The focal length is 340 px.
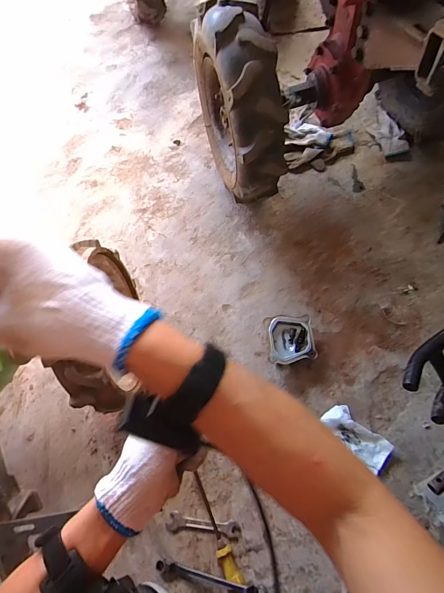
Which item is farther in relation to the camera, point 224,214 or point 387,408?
point 224,214

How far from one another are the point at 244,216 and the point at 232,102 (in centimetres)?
41.1

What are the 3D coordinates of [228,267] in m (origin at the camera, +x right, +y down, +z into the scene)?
(0.020, -0.082, 0.950)

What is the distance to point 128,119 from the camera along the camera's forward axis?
1239 millimetres

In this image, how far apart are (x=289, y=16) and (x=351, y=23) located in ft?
3.122

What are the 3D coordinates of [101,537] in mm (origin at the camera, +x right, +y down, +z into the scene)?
(-119, 240, 339)

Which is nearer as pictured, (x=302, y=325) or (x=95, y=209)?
(x=302, y=325)

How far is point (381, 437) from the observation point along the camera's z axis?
68.8cm

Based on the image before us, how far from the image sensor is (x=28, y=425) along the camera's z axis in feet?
2.609

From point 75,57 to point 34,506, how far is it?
1.624 metres

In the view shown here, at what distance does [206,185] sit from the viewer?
1086 millimetres

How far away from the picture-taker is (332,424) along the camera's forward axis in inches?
28.03

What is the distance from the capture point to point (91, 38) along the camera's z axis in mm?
1479

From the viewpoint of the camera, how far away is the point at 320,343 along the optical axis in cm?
82.6

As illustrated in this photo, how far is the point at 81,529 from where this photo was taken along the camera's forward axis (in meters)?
0.336

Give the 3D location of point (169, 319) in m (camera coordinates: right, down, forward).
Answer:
(-0.137, 0.060, 0.885)

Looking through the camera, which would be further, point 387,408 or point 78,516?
point 387,408

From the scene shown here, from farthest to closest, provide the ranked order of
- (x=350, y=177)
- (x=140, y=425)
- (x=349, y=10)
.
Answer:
(x=350, y=177), (x=349, y=10), (x=140, y=425)

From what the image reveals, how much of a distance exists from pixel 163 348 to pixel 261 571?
0.610 m

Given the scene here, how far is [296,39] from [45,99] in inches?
40.45

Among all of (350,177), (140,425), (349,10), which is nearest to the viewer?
(140,425)

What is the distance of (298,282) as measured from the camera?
0.922 meters

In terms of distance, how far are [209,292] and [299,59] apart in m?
1.024
